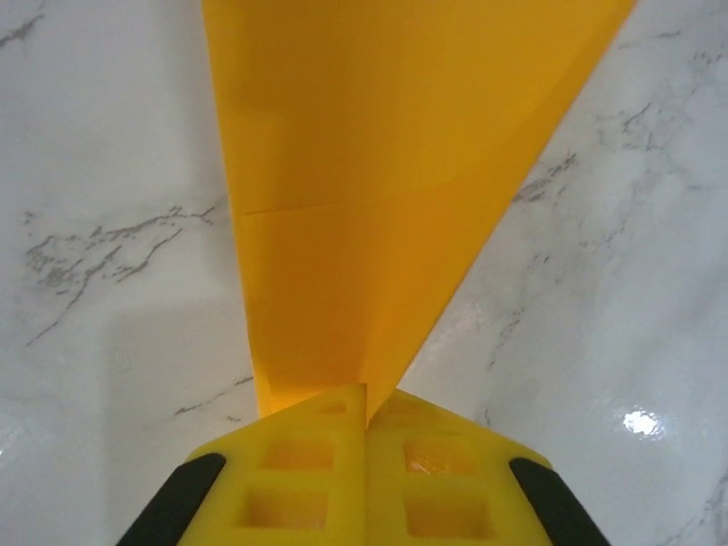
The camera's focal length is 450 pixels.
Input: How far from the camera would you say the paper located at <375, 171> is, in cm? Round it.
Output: Roughly 9 centimeters
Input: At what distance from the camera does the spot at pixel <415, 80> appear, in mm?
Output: Roughly 97 millimeters
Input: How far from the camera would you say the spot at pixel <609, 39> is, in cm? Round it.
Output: Roughly 12 centimeters
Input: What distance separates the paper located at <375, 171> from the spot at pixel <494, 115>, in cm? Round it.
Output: Roughly 4 centimeters
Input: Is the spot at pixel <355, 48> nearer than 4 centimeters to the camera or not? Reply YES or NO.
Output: NO
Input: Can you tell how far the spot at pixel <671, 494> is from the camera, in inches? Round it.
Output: Roughly 5 inches
